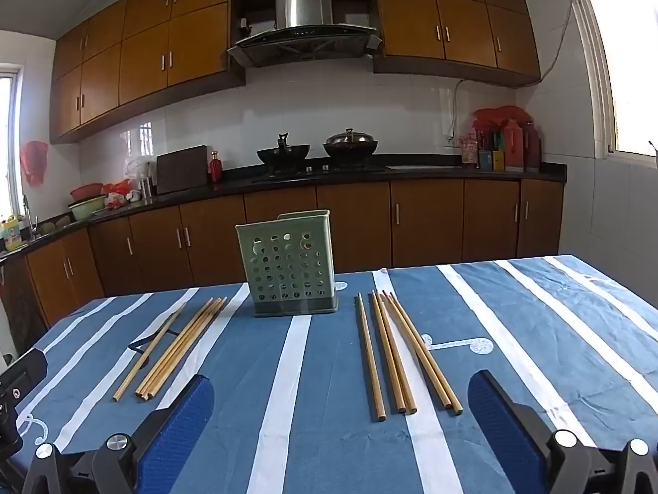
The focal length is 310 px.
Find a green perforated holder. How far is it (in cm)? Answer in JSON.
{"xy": [288, 265], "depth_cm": 42.7}
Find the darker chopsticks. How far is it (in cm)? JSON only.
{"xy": [394, 355], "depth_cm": 33.7}
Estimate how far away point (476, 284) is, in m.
0.499
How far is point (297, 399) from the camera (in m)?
0.291
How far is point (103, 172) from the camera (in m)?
1.834
